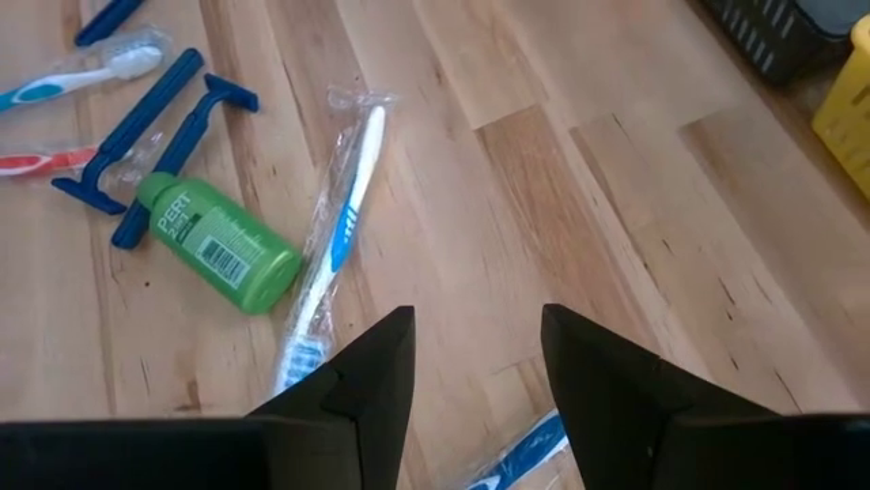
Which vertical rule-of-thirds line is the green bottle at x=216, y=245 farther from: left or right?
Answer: right
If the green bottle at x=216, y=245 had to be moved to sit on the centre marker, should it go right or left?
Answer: right
